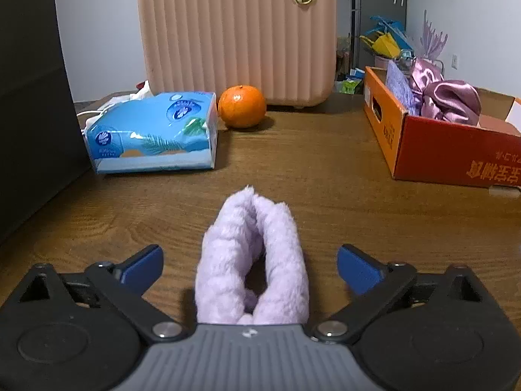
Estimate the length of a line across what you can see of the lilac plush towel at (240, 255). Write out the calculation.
Actual span ≈ 4.6 cm
Endpoints: (201, 255), (302, 255)
Span in pixels = 302 - 201 = 101 px
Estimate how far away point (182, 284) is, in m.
0.173
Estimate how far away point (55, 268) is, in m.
0.178
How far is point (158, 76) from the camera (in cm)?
42.2
